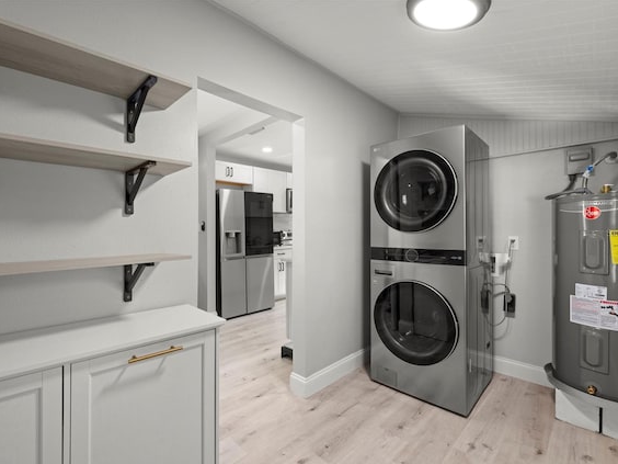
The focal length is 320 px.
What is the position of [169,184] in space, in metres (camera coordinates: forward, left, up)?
(1.48, 0.66, 0.22)

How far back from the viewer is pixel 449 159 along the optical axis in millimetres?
2058

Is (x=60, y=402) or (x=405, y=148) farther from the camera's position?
(x=405, y=148)

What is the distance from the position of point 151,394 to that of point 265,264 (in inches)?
140

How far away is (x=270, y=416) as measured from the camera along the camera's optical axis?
203 centimetres

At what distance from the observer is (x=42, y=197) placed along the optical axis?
1151 mm

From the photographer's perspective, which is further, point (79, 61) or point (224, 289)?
point (224, 289)

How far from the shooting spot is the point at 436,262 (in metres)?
2.14

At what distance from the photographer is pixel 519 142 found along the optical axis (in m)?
2.59

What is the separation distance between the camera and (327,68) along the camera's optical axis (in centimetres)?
236

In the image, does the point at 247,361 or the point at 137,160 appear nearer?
the point at 137,160

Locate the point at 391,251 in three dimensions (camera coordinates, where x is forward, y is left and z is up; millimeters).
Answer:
(2362, -599, -145)

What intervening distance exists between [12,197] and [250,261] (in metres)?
3.42

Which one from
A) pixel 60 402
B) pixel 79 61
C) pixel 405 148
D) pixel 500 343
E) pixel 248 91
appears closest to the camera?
pixel 60 402

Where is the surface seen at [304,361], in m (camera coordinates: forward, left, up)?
(2.26, 0.04, -0.92)

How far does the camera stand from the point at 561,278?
2.05 m

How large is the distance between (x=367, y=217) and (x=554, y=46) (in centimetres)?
164

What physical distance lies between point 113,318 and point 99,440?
17.5 inches

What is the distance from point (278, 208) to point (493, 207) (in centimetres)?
322

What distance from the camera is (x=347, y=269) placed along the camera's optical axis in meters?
2.64

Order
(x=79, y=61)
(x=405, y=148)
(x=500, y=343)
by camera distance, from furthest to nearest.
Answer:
(x=500, y=343) → (x=405, y=148) → (x=79, y=61)

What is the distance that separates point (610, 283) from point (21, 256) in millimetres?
2799

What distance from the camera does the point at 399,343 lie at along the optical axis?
7.69 ft
